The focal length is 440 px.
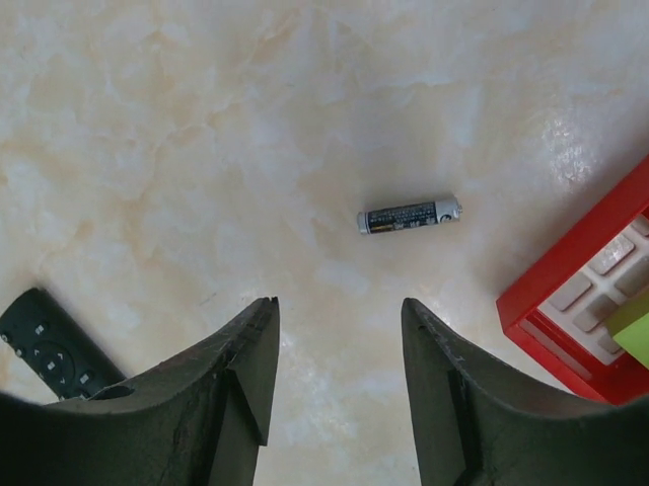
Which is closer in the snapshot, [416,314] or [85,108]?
[416,314]

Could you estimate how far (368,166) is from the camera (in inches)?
7.43

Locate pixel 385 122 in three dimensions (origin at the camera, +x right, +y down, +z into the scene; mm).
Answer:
(26, -51, 182)

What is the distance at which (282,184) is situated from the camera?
20.2 cm

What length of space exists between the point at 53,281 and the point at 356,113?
0.196m

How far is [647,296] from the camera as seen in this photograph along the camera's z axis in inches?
6.29

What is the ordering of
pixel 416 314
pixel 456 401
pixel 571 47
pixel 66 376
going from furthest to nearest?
1. pixel 66 376
2. pixel 571 47
3. pixel 416 314
4. pixel 456 401

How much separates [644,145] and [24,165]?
0.953ft

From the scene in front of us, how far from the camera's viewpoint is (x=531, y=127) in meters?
0.167

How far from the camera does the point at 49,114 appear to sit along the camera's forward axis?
227mm

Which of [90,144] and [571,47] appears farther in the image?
[90,144]

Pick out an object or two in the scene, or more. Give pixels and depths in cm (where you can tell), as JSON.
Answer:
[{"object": "table", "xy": [172, 122], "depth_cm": 20.9}, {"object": "red tray", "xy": [539, 328]}]

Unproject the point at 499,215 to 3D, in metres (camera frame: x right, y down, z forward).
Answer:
(0.073, -0.012, 0.179)

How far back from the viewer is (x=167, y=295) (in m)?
0.235

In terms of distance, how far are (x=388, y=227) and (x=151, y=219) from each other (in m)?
0.121

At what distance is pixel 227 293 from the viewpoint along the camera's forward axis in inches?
8.84

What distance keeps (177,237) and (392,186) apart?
0.111 metres

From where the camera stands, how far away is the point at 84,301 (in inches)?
9.90
